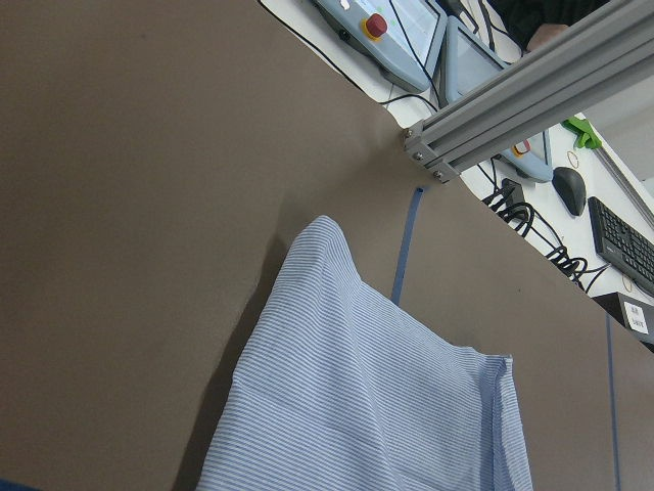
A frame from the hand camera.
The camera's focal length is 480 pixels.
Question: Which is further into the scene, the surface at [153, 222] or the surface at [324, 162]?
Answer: The surface at [324, 162].

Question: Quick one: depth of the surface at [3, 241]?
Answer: Approximately 248 millimetres.

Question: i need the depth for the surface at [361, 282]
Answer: Approximately 392 millimetres.

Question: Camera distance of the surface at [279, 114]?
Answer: Approximately 401 millimetres.

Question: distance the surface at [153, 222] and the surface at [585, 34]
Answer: Approximately 345 millimetres.

